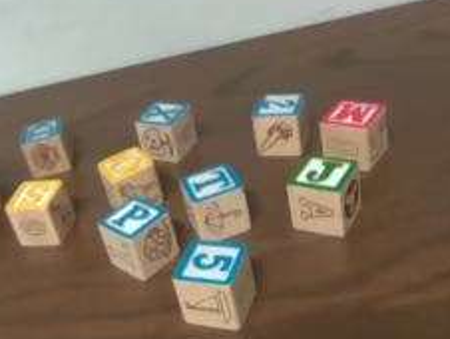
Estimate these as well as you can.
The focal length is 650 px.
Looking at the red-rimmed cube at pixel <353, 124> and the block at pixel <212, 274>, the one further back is the red-rimmed cube.
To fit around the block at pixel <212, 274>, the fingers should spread 3.9 centimeters.
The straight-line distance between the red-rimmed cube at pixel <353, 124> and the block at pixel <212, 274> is 14.1 centimeters.
